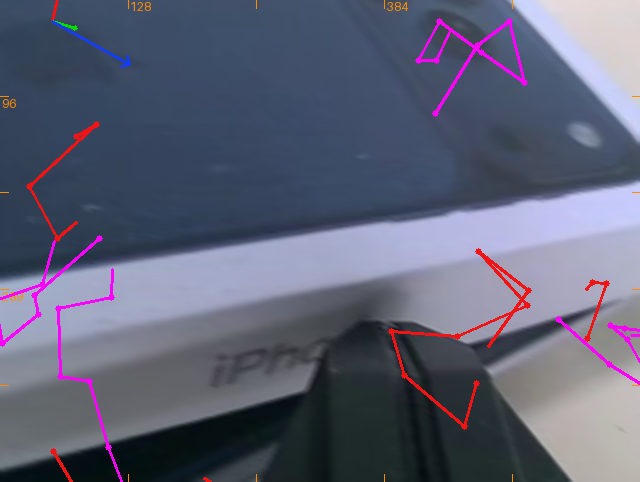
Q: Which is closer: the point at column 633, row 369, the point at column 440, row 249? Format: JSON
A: {"answer": "point at column 440, row 249"}
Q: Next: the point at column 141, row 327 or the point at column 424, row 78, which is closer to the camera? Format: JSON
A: {"answer": "point at column 141, row 327"}
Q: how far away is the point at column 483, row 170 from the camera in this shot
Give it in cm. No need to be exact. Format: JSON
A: {"answer_cm": 12}
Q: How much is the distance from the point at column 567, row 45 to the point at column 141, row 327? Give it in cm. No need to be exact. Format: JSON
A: {"answer_cm": 12}
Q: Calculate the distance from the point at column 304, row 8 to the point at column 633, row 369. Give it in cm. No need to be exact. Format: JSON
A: {"answer_cm": 12}
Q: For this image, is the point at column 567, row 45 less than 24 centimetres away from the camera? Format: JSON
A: {"answer": true}
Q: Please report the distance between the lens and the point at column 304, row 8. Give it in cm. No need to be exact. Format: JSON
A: {"answer_cm": 13}
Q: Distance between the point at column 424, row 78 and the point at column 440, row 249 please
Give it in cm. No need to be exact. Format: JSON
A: {"answer_cm": 4}
